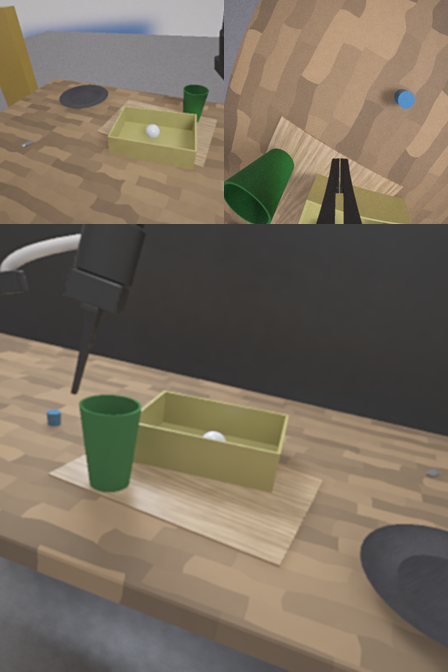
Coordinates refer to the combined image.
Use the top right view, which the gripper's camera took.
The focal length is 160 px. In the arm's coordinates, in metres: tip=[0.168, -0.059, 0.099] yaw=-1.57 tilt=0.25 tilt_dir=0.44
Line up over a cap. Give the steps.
Cap: at (404, 98)
Where the gripper would land: (346, 129)
Gap right in the image ≈ 0.061 m
Gap up in the image ≈ 0.045 m
Image right, in the arm's axes = (cos(yaw), sin(yaw)) = (cos(-1.57), sin(-1.57)) = (0.001, -1.000)
Image up, in the arm's axes = (-sin(yaw), cos(yaw)) = (1.000, 0.001)
Move = gap right · image right + gap up · image up = 0.061 · (0.001, -1.000) + 0.045 · (1.000, 0.001) = (0.045, -0.061) m
Goal = tip + move = (0.168, -0.059) + (0.045, -0.061) = (0.213, -0.120) m
Length of the move = √(0.045² + (-0.061)²) = 0.076 m
Lined up already (within 0.02 m)? 0.076 ≥ 0.02, so no
